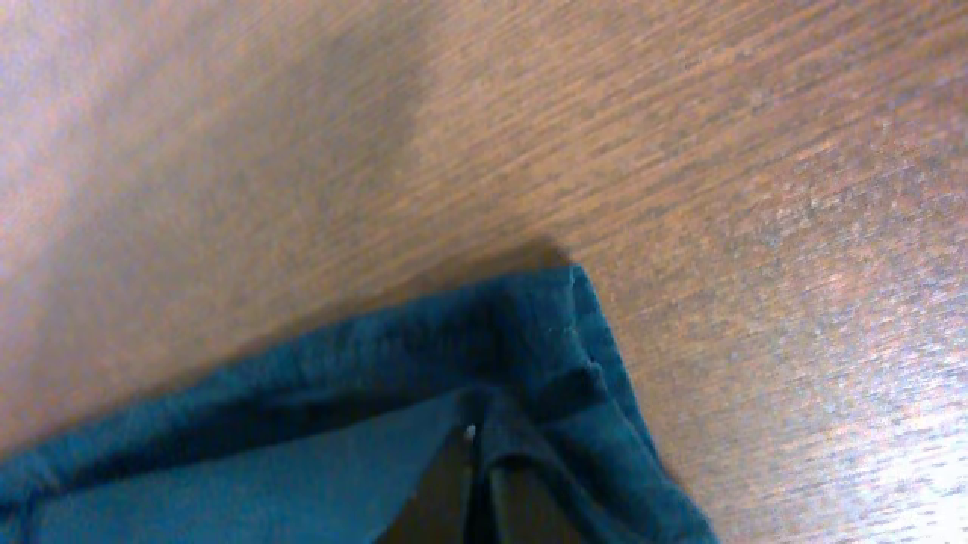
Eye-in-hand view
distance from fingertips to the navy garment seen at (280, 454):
10.3 cm
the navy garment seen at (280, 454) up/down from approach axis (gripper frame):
5.6 cm down
